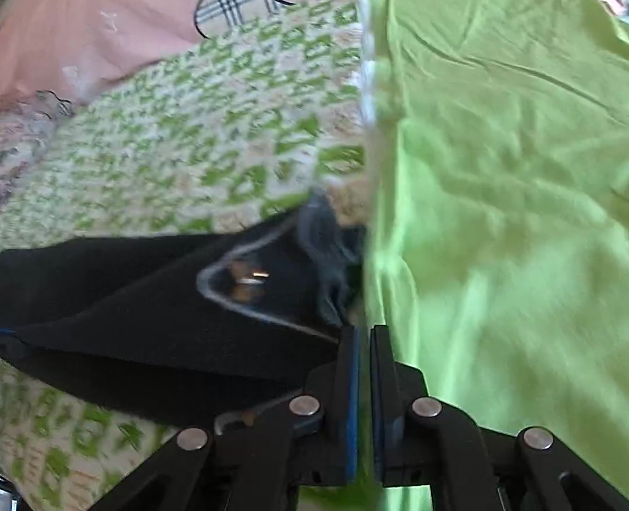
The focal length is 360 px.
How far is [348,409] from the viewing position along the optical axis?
0.081 m

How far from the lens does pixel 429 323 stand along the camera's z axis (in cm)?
13.3

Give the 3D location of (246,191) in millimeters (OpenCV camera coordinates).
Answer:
(-53, -48, 270)

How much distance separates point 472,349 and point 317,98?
0.889 ft

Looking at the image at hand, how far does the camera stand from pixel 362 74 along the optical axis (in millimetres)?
318

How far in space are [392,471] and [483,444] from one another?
20 millimetres

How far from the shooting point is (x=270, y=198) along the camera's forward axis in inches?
9.84

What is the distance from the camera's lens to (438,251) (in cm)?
16.6

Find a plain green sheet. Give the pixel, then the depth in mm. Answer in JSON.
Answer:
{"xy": [569, 207], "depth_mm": 152}

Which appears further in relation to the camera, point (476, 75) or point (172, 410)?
point (476, 75)

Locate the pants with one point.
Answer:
(159,314)

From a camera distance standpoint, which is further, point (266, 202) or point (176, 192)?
point (176, 192)

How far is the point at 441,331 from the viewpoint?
0.430ft

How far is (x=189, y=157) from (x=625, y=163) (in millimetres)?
390

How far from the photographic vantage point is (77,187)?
19.89 inches

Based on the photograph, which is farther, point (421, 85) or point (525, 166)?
point (421, 85)

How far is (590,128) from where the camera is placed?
17.3cm

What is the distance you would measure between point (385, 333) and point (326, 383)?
31 millimetres

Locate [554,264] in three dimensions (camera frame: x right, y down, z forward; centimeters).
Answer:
(10.5, 0.5, 13.3)
